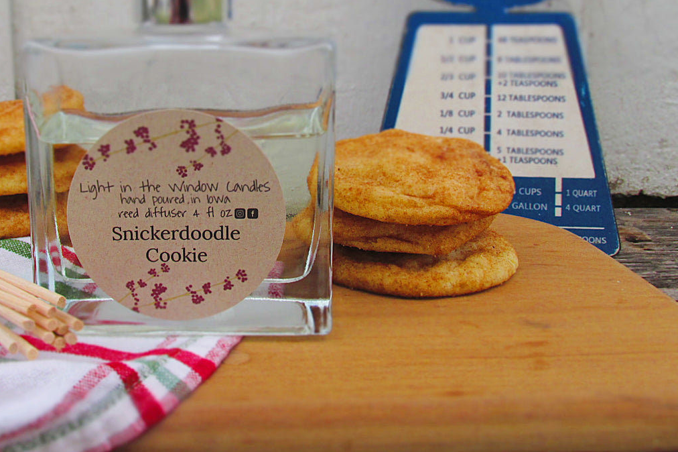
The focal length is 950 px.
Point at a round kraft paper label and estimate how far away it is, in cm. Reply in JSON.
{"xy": [175, 214], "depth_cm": 24.8}
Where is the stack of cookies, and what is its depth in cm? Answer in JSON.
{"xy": [418, 216], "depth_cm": 26.4}
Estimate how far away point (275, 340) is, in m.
0.248
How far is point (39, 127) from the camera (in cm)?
25.2
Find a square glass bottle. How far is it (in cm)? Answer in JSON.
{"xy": [184, 167], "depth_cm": 24.5}
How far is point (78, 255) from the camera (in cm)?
25.2
